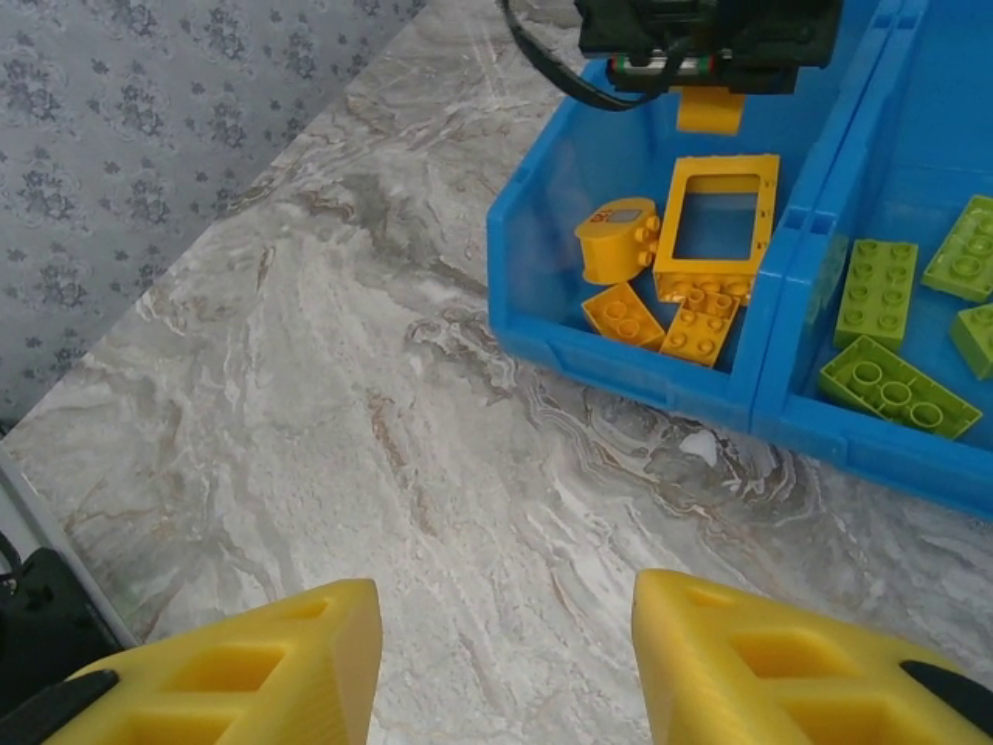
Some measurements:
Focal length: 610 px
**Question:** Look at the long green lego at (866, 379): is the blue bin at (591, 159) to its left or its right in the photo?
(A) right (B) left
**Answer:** (B)

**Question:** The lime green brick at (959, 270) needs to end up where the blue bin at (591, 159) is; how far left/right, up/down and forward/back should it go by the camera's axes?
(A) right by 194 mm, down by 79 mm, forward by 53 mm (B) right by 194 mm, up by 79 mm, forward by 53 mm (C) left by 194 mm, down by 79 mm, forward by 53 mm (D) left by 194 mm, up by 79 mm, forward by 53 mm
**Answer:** (D)

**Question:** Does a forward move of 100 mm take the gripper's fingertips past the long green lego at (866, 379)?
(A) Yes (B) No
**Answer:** (B)

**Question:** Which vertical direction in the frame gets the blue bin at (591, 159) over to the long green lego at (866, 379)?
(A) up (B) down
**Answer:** (B)

